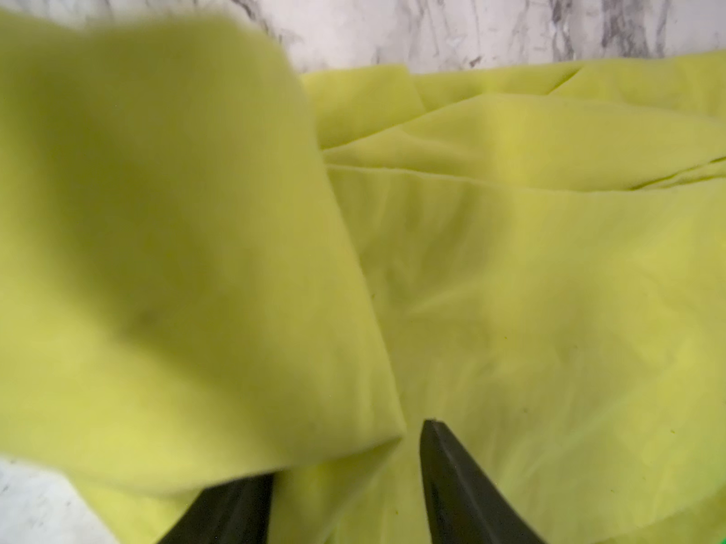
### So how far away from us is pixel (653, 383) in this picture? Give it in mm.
Pixel (653, 383) lies at roughly 177 millimeters from the camera.

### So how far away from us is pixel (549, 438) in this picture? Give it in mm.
Pixel (549, 438) lies at roughly 147 millimeters from the camera.

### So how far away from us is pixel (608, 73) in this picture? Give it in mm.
Pixel (608, 73) lies at roughly 160 millimeters from the camera.

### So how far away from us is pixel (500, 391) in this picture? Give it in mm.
Pixel (500, 391) lies at roughly 135 millimeters from the camera.

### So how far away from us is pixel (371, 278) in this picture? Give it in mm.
Pixel (371, 278) lies at roughly 112 millimeters from the camera.

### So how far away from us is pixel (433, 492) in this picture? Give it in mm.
Pixel (433, 492) lies at roughly 87 millimeters from the camera.

